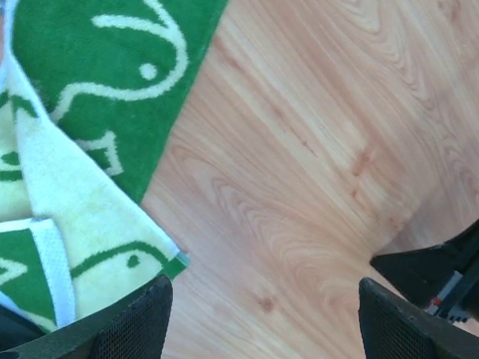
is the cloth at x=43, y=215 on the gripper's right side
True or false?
False
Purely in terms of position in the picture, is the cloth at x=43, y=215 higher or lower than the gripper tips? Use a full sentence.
In the picture, the cloth at x=43, y=215 appears higher than the gripper tips.
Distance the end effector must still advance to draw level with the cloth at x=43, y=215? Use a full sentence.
Measured along the approach axis, the fingertips are short of the cloth at x=43, y=215 by 11 cm.
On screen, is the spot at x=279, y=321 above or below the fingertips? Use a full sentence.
The spot at x=279, y=321 appears below the fingertips in the camera image.
